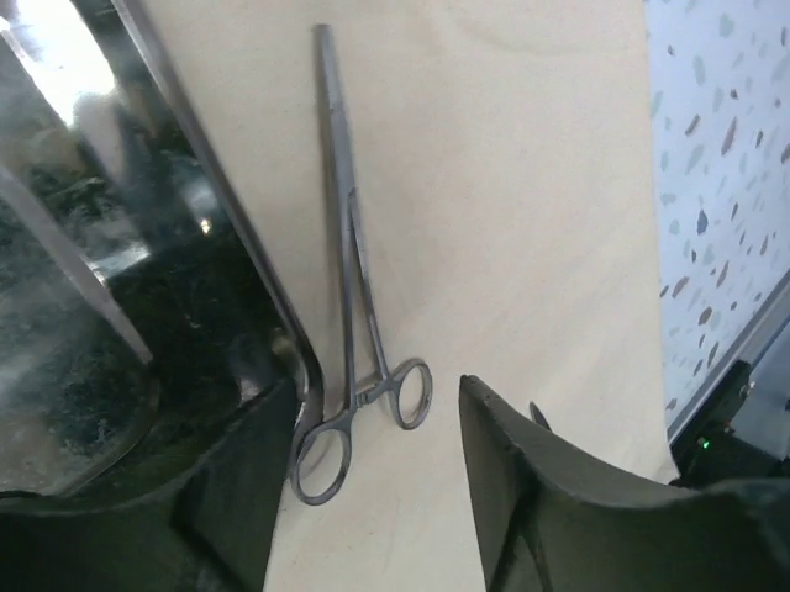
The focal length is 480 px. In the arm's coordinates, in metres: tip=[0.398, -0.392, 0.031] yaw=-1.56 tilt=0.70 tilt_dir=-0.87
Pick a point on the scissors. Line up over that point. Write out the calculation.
Scissors: pixel (388, 381)
Where the gripper would land: (344, 350)
Error right in the picture ~ 0.018 m
Error up in the picture ~ -0.020 m
Picture right, in the arm's axes = (cos(yaw), sin(yaw)) = (cos(-1.56), sin(-1.56)) = (0.011, -1.000)
Picture up, in the arm's axes = (-sin(yaw), cos(yaw)) = (1.000, 0.011)
Move = error right * picture right + error up * picture up = 0.018 * (0.011, -1.000) + (-0.020) * (1.000, 0.011) = (-0.020, -0.018) m
Target = tip + move = (0.398, -0.392) + (-0.020, -0.018) = (0.378, -0.410) m
Distance to move = sqrt((-0.020)**2 + (-0.018)**2) = 0.027 m
Lined up before the move (within 0.02 m)? 0.027 >= 0.02, so no
